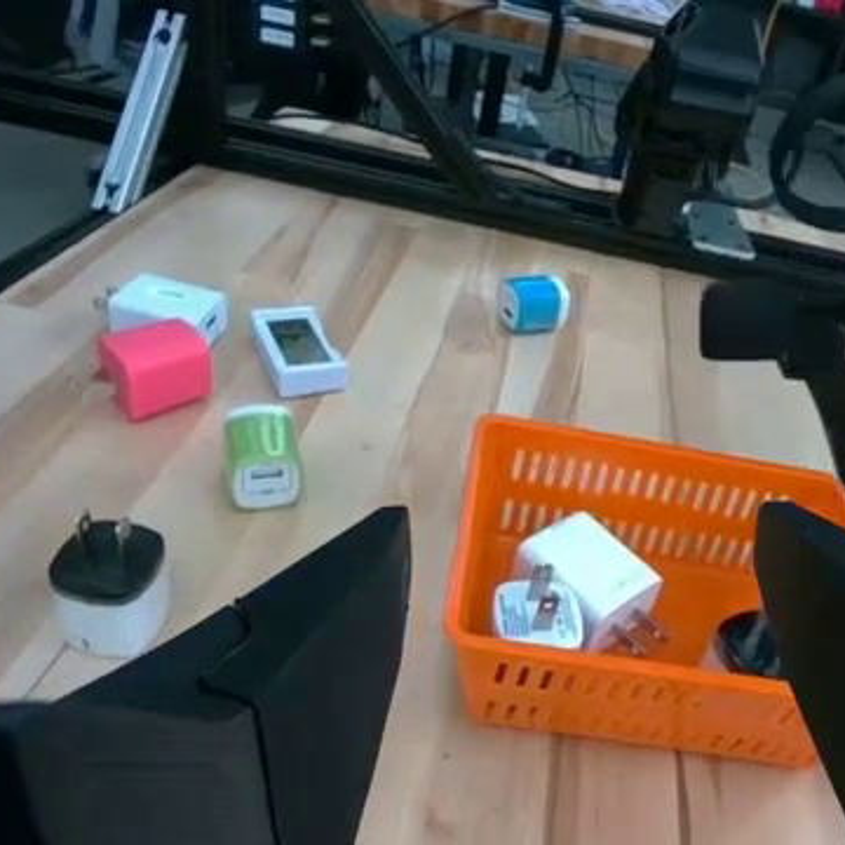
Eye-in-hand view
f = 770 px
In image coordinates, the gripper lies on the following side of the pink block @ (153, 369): right.
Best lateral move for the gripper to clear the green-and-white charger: right.
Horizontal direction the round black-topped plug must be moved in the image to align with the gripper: right.
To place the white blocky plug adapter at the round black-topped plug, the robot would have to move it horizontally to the left in the image.
